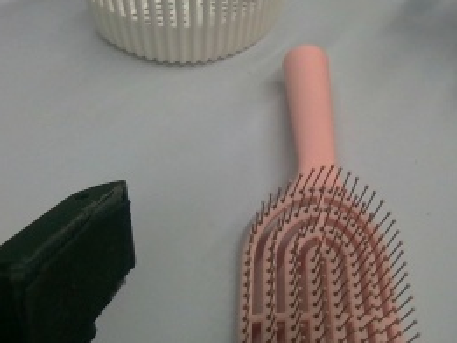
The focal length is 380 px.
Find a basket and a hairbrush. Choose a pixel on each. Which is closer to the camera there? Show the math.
Basket: pixel (181, 4), depth ~ 21.7 cm
Hairbrush: pixel (323, 293), depth ~ 16.3 cm
Comparison: 16.3 < 21.7
Closer to the camera: hairbrush
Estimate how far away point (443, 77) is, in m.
0.298
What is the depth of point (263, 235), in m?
0.186
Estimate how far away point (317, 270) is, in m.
0.169
